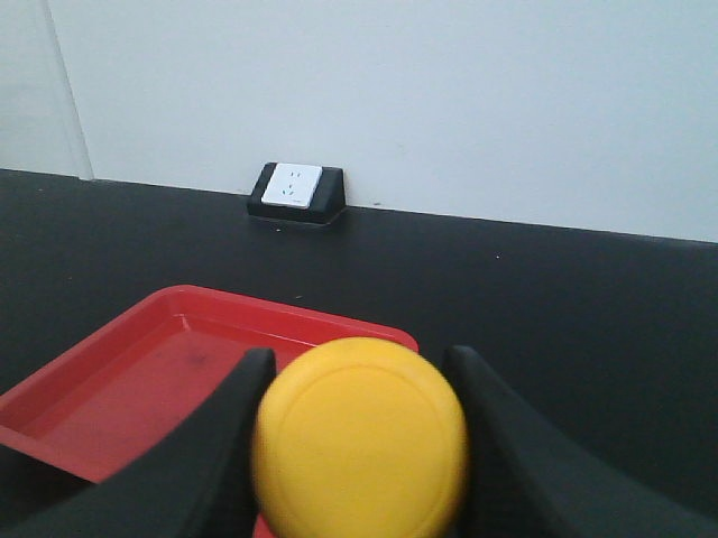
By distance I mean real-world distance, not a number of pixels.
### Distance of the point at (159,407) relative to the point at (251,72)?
About 23.8 inches.

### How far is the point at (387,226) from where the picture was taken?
About 35.0 inches.

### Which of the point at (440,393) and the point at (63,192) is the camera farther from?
The point at (63,192).

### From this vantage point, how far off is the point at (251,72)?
About 36.7 inches.

